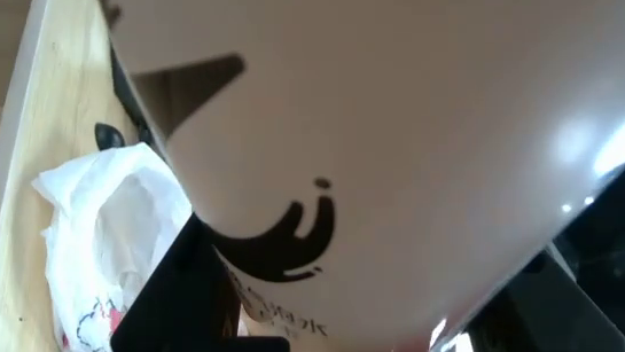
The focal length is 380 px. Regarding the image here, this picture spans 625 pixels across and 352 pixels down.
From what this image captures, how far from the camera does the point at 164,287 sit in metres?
0.08

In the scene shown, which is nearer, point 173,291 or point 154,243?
point 173,291

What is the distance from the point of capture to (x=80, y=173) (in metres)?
0.41

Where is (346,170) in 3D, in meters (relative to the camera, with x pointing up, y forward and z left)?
(0.001, 0.049, -0.005)

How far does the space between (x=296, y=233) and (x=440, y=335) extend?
3.9 cm

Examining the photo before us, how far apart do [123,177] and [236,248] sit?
0.45 m

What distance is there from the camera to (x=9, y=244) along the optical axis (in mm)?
332

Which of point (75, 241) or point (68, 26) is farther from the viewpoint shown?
point (68, 26)

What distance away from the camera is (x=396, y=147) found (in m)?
0.05

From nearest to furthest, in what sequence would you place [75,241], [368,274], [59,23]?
[368,274] < [75,241] < [59,23]

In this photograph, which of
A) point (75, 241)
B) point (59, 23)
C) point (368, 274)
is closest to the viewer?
point (368, 274)

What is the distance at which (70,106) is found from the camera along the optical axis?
0.53 meters

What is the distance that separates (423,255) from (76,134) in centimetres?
59.0

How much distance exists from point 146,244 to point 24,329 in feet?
0.91

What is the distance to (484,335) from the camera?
0.08m

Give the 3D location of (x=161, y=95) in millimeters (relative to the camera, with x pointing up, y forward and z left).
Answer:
(11, 51, 20)

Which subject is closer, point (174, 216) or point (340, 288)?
point (340, 288)

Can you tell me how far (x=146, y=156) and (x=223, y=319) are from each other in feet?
1.48

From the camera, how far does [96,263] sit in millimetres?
517

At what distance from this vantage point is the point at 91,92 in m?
0.62

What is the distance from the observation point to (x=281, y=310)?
0.232 feet

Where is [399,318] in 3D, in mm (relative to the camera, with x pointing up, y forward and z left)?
(-25, 67, -16)

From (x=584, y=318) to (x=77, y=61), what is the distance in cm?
70.0
